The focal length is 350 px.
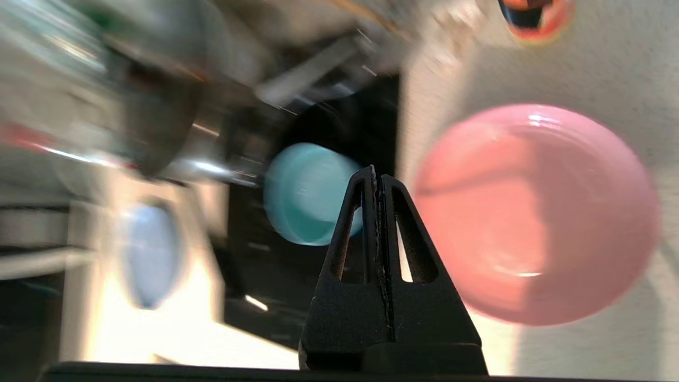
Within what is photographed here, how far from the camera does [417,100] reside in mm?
371

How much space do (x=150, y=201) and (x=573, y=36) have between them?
0.643 m

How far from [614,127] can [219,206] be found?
1.579 ft

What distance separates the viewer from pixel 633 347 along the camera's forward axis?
277 millimetres

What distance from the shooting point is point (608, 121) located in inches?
11.51

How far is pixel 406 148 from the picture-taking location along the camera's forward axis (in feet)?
1.234

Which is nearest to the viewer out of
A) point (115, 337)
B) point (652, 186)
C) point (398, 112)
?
point (652, 186)

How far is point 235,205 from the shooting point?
50.6 centimetres

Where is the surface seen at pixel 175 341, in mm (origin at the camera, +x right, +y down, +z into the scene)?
(-276, 244, 575)

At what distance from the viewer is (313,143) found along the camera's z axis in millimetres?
424

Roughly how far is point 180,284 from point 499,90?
0.538m

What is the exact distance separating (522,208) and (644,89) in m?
0.133

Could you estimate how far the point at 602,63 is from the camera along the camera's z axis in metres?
0.296

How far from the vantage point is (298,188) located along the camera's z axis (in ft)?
1.407

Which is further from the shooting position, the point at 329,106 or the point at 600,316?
the point at 329,106

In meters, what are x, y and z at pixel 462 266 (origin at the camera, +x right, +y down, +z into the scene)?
(0.119, 0.068, 0.334)

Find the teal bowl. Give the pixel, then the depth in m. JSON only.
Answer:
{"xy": [305, 194], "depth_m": 0.429}

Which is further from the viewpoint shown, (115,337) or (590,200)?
(115,337)
